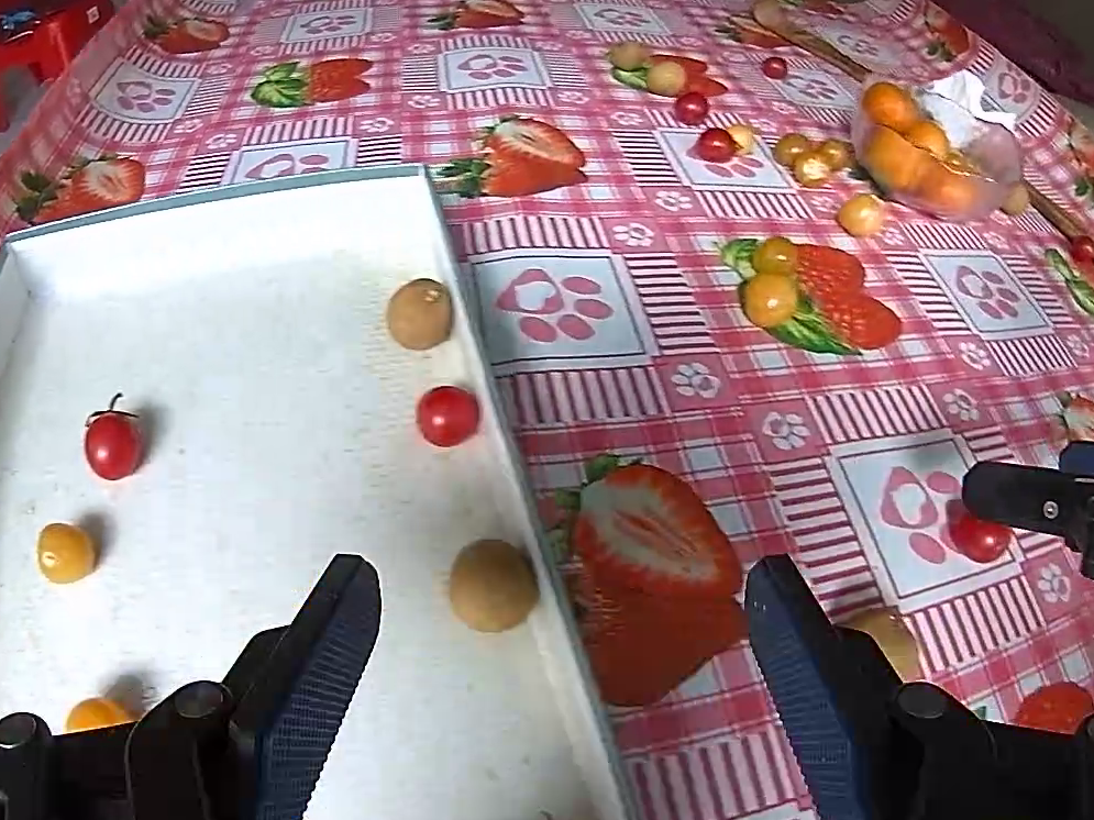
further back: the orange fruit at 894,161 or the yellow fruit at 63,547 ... orange fruit
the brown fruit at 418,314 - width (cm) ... 2.5
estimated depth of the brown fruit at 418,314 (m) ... 0.243
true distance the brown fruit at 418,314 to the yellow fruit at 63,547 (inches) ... 5.9
